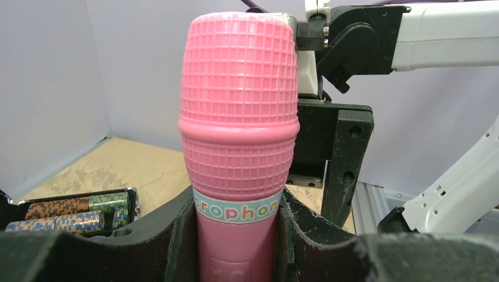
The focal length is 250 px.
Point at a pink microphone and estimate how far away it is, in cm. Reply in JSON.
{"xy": [239, 126], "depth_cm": 7.3}
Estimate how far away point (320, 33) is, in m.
0.150
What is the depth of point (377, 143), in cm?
63.0
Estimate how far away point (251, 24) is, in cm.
7.1
